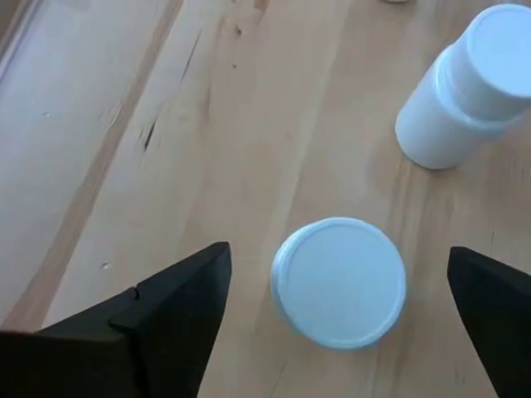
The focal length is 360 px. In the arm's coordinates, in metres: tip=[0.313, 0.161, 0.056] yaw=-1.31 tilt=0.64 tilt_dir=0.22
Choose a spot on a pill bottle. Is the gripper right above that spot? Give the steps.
Pill bottle: at (341, 281)
Spot straight below the gripper: (346, 265)
Gap right in the picture ~ -0.003 m
Gap up in the picture ~ -0.006 m
Picture right, in the arm's axes = (cos(yaw), sin(yaw)) = (cos(-1.31), sin(-1.31)) = (0.258, -0.966)
Picture up, in the arm's axes = (-sin(yaw), cos(yaw)) = (0.966, 0.258)
Move = gap right * picture right + gap up * picture up = -0.003 * (0.258, -0.966) + (-0.006) * (0.966, 0.258) = (-0.007, 0.001) m
Goal = tip + move = (0.313, 0.161) + (-0.007, 0.001) = (0.306, 0.162) m
Distance to move = sqrt((-0.007)**2 + 0.001**2) = 0.007 m
Lined up (within 0.02 m)? 0.007 < 0.02, so yes
